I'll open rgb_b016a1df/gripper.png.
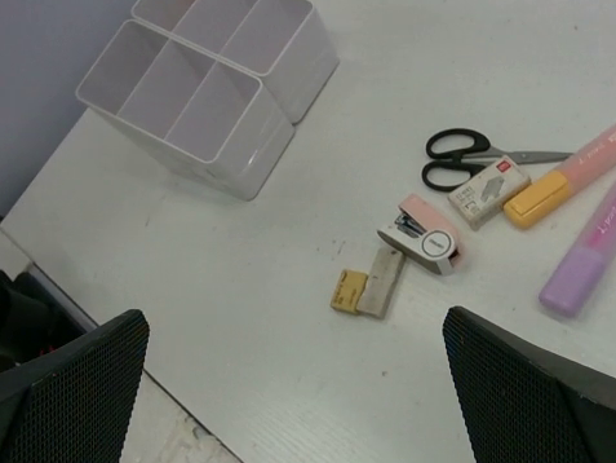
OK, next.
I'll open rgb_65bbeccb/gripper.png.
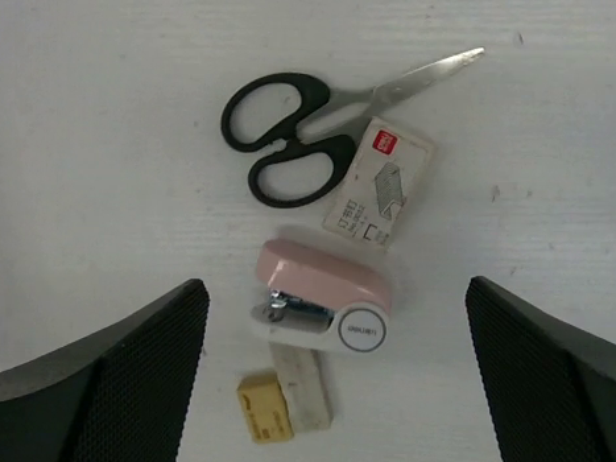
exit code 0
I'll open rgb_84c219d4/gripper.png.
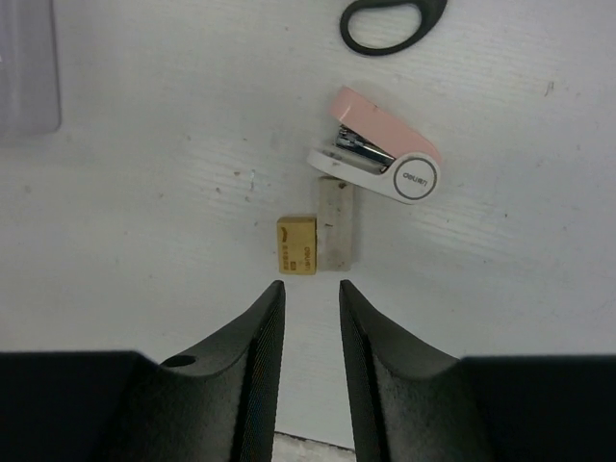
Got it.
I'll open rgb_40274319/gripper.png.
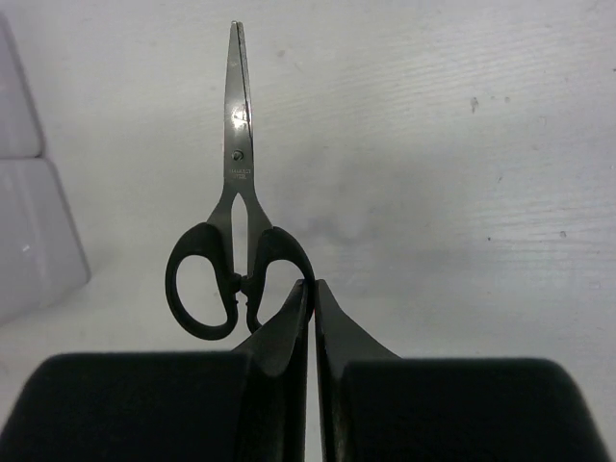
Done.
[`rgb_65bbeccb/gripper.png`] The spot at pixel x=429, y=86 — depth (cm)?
Roughly 21.9 centimetres.
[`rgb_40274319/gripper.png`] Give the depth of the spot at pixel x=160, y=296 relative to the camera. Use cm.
Roughly 25.5 centimetres.
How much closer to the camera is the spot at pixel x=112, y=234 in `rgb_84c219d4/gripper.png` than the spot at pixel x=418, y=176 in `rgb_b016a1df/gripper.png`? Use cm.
19.2 centimetres.
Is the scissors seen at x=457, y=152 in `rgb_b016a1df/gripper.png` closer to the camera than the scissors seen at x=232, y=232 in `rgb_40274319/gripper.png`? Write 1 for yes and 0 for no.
0
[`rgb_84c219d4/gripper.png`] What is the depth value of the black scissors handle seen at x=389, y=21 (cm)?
Roughly 18.5 centimetres.
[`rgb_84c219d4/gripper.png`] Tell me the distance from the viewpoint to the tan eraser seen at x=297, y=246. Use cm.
Roughly 21.8 centimetres.
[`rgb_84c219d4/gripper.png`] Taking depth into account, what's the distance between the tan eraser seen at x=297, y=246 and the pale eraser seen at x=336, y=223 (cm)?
Roughly 2.6 centimetres.
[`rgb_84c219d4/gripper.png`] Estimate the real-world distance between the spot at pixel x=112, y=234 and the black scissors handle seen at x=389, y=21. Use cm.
Roughly 20.3 centimetres.
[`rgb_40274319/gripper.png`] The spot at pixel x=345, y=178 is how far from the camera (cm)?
Roughly 20.7 centimetres.
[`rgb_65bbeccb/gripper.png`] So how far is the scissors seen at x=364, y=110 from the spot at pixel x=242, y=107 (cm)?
Roughly 5.5 centimetres.
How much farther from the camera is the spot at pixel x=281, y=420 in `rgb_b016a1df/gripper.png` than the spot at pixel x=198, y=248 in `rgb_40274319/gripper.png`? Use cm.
24.8 centimetres.
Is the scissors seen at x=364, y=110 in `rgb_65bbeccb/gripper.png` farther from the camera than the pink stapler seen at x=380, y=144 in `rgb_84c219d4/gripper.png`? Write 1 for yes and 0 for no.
1
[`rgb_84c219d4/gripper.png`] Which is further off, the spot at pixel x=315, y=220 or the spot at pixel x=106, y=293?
The spot at pixel x=106, y=293.
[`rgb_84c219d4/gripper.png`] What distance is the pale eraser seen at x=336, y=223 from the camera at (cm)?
Roughly 21.2 centimetres.
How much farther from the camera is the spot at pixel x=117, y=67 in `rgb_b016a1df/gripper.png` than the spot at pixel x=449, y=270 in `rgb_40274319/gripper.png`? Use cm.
29.2 centimetres.
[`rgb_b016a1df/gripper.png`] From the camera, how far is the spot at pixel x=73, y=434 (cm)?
Roughly 9.8 centimetres.
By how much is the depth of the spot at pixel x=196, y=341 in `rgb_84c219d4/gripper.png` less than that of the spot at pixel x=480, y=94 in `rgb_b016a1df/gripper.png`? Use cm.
18.0 centimetres.
